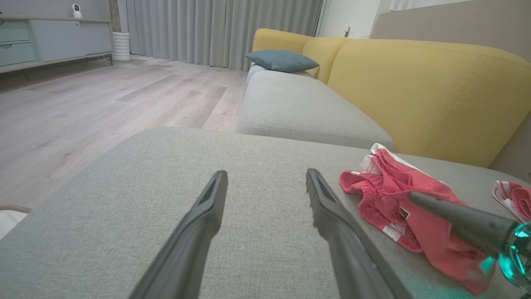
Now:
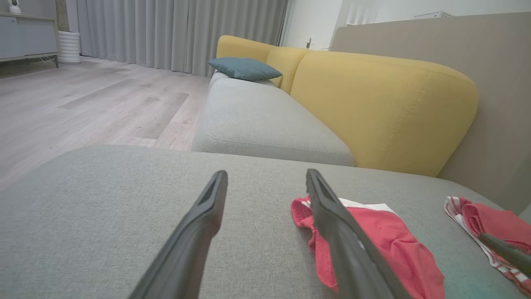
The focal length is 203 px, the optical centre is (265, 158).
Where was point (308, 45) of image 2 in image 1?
[346, 33]
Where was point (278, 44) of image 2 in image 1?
[314, 34]
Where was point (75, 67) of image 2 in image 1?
[126, 64]
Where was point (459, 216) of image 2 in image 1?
[507, 200]
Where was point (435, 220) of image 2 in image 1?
[482, 203]
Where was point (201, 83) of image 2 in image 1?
[237, 77]
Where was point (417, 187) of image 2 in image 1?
[465, 174]
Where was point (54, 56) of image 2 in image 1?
[109, 55]
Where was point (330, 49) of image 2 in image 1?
[371, 36]
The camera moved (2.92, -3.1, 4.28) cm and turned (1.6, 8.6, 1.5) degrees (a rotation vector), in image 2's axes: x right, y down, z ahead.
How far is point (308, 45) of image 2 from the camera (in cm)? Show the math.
In image 1: (346, 33)
Lens distortion: small
Corrected for the turn = (346, 33) rotated by (-1.6, -8.6, -1.5) degrees = (308, 44)
Parallax in y = 44 − 45 = -1 px, too small to triangulate
Estimated depth ≈ 217.4 cm
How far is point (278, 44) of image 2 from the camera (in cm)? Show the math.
In image 1: (314, 34)
Lens distortion: small
Corrected for the turn = (314, 34) rotated by (-1.6, -8.6, -1.5) degrees = (279, 44)
Parallax in x = 279 − 278 = 1 px, too small to triangulate
Estimated depth ≈ 339.4 cm
